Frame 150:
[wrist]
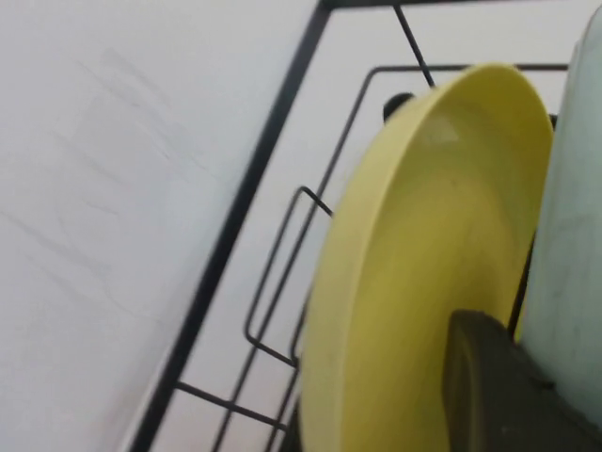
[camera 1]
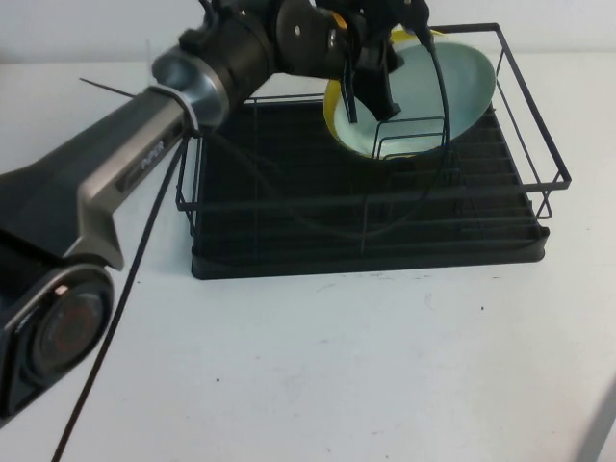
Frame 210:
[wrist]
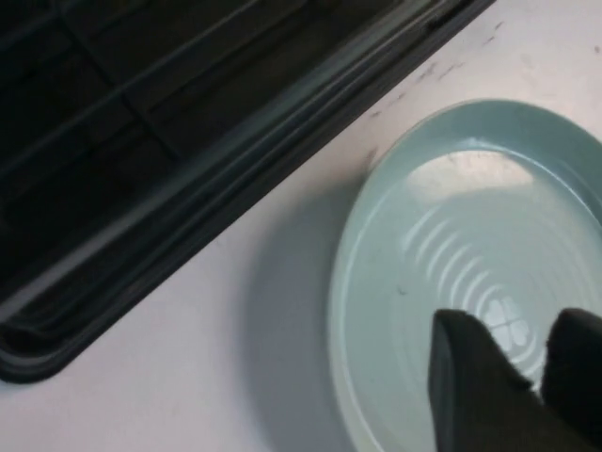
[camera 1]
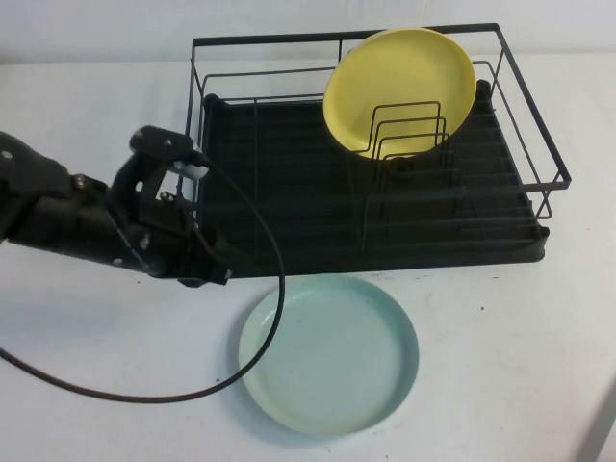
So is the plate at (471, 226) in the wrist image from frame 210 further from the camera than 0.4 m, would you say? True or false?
False

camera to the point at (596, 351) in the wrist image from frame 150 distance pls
Roughly 0.094 m

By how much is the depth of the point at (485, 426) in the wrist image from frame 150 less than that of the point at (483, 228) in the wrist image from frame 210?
0.194 m

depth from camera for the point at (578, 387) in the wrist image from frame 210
Roughly 0.098 m

